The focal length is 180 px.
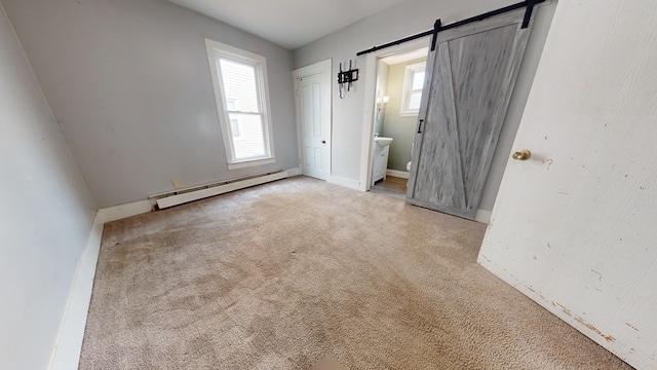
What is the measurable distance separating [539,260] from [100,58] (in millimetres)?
4065

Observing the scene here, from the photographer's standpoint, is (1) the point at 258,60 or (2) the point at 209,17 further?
(1) the point at 258,60

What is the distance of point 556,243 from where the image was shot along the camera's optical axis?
1059 mm

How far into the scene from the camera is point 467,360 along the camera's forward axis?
86 cm

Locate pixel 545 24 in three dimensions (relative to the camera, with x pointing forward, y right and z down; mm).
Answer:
(1528, 1802, -1334)

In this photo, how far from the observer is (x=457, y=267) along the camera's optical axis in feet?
4.69

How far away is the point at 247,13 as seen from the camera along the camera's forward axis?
2.35 meters

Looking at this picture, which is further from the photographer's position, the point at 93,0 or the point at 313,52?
the point at 313,52

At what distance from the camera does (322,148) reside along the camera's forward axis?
349 centimetres

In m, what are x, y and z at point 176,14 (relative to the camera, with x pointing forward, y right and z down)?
(2.21, -1.83, -2.04)

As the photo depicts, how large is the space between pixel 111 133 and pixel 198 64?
1296 mm

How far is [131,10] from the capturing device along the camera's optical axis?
6.40ft

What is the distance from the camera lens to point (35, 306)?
2.52 ft

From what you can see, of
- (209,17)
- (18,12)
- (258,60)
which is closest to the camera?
(18,12)

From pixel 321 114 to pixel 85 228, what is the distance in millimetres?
3099

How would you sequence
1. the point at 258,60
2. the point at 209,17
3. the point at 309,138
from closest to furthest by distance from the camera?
the point at 209,17 < the point at 258,60 < the point at 309,138

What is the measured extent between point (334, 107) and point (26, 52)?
3.07 meters

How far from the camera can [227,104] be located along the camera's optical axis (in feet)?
9.29

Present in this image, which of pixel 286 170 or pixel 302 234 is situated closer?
pixel 302 234

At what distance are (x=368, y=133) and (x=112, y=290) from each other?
9.75ft

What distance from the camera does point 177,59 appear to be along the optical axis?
7.51ft

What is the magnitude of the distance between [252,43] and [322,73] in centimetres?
117

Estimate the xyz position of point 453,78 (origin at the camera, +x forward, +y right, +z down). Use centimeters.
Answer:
(198, 134, -115)
